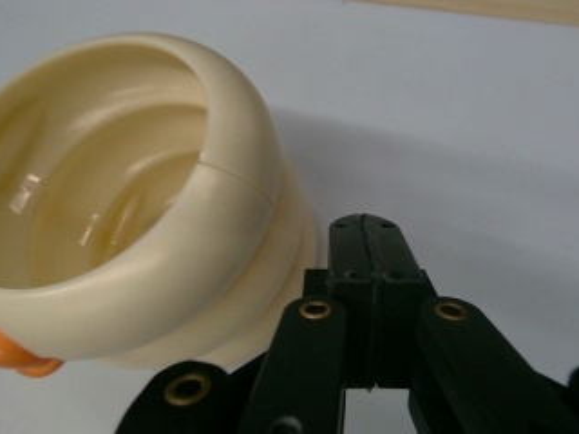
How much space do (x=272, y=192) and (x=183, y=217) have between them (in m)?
0.025

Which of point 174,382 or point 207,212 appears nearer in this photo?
point 174,382

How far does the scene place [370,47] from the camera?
0.226m

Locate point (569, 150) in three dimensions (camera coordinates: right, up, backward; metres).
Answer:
(0.131, 0.031, -0.174)

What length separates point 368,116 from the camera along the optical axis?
0.679ft

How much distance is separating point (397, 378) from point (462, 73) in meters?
0.183

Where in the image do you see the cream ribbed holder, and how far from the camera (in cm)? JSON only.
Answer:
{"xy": [109, 199], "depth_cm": 16.3}

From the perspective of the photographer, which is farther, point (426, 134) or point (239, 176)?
point (426, 134)

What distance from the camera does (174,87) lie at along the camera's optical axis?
0.139 m

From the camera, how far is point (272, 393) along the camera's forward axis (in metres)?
0.052

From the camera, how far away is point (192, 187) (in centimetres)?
9.6

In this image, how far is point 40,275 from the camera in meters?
0.139

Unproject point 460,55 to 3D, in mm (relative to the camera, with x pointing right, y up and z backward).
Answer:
(94, 89, -210)

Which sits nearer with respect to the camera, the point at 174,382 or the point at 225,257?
the point at 174,382

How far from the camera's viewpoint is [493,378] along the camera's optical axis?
0.052m

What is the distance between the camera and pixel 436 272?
0.543ft

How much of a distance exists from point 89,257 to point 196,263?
0.084 meters

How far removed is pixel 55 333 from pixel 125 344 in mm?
16
